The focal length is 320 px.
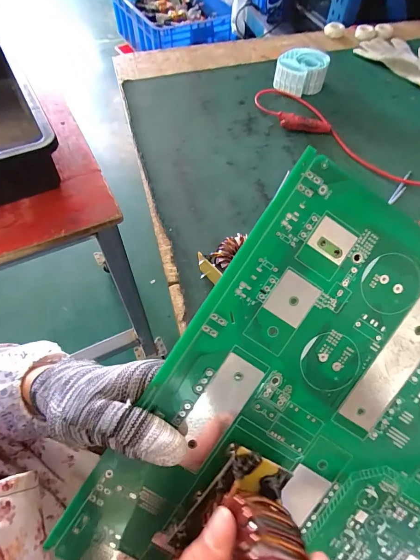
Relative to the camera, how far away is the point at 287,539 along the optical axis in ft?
0.478

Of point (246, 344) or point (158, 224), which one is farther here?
point (158, 224)

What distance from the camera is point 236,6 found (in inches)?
58.40

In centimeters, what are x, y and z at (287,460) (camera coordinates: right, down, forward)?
(4.7, 10.9, 19.3)

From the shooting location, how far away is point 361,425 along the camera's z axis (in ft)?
0.635

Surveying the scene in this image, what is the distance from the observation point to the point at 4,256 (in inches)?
16.31

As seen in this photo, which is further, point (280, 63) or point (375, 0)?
point (375, 0)

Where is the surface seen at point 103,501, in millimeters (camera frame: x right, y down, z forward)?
(-63, 133, 191)

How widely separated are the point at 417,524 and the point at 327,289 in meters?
0.161

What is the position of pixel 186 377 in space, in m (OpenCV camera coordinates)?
(-0.013, 0.056, 0.185)

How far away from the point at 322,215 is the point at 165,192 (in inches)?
12.81

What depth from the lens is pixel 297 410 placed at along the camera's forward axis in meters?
0.191

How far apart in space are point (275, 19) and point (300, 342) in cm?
155.4

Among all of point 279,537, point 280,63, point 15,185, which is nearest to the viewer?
point 279,537

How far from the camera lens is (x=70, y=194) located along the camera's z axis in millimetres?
468

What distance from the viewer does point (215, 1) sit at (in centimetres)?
157.2

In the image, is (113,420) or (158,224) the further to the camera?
(158,224)

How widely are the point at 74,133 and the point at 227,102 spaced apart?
0.276 metres

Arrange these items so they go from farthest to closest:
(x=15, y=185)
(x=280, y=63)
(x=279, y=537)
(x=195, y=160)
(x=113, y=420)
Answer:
1. (x=280, y=63)
2. (x=195, y=160)
3. (x=15, y=185)
4. (x=113, y=420)
5. (x=279, y=537)

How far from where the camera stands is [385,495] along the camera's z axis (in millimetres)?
197

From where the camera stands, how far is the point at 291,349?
7.38 inches

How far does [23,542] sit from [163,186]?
0.411 m

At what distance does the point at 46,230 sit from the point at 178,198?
182mm
